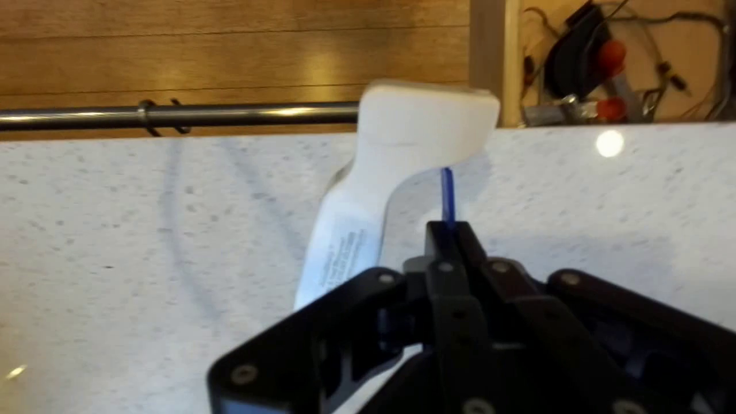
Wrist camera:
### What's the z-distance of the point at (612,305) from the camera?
around 10.9 cm

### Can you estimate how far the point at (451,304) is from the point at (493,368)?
around 2.5 cm

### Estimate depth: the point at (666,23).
around 37.7 cm

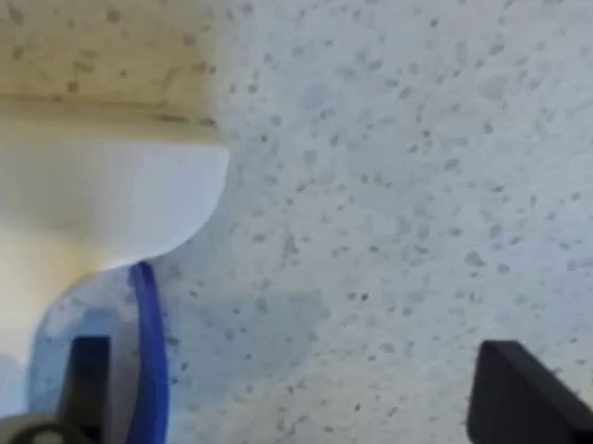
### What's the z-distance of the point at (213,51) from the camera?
around 15.8 cm

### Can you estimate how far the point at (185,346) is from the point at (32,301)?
around 4.5 cm

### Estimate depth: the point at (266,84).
around 16.5 cm

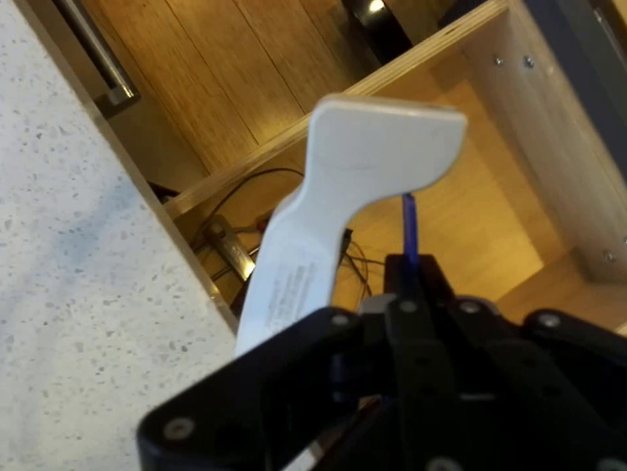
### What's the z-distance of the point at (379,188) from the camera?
around 16.2 cm

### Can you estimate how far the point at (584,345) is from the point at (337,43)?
around 118.1 cm

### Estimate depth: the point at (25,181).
around 25.0 cm

